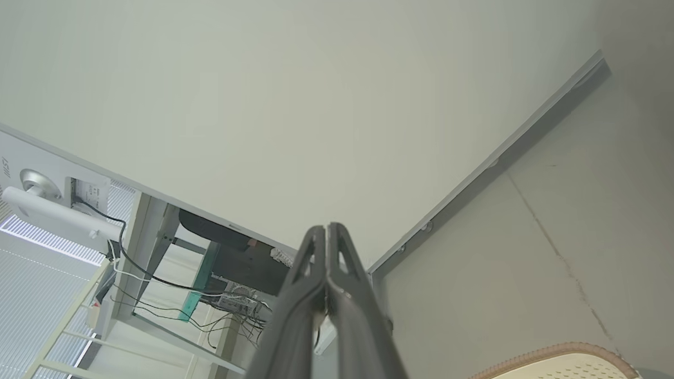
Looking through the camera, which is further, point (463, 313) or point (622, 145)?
point (463, 313)

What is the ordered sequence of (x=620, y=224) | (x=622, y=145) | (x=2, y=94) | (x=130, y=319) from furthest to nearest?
(x=130, y=319)
(x=2, y=94)
(x=622, y=145)
(x=620, y=224)

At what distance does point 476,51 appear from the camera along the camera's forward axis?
615mm

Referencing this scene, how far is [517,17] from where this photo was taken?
58.2 cm

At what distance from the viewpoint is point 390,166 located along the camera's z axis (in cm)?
76.1

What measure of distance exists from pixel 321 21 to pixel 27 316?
2621mm

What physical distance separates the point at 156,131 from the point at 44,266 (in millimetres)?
2279

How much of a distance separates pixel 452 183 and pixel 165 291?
1986 mm

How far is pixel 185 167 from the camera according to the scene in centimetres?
76.2

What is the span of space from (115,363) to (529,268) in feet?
8.222

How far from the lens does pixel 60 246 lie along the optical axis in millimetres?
2197

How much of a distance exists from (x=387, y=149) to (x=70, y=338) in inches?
95.83

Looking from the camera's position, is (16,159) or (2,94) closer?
(2,94)

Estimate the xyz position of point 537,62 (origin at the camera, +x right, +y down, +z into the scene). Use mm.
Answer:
(383, -244, 626)

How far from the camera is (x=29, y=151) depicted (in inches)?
36.69

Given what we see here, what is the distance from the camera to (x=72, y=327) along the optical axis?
1.947 meters

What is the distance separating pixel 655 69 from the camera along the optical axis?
0.900ft

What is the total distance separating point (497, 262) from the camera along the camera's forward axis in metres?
0.690

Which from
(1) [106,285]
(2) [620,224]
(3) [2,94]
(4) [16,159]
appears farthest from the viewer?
(1) [106,285]

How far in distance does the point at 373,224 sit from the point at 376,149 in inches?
9.21

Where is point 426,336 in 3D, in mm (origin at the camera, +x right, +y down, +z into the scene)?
(219, 362, 763)

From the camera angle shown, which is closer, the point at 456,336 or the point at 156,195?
the point at 456,336

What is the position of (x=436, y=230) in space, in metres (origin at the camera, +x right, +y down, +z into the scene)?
(0.286, 0.119, 0.921)
